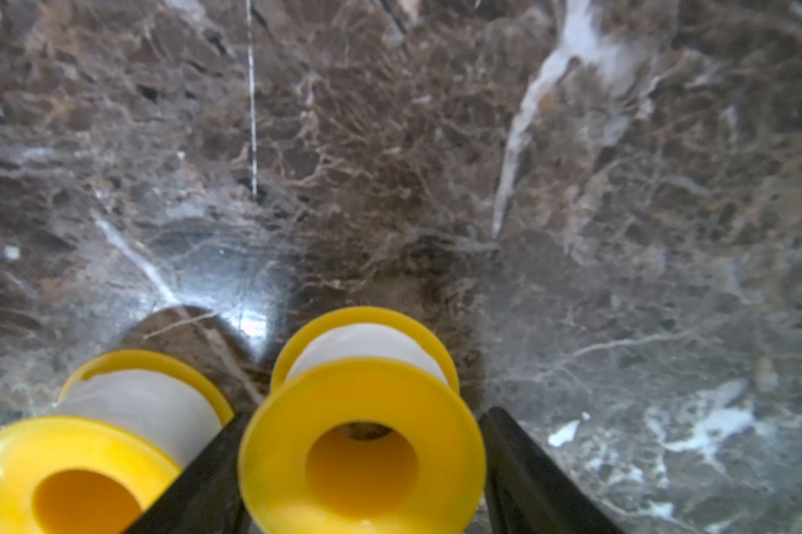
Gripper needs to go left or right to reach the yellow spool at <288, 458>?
Left.
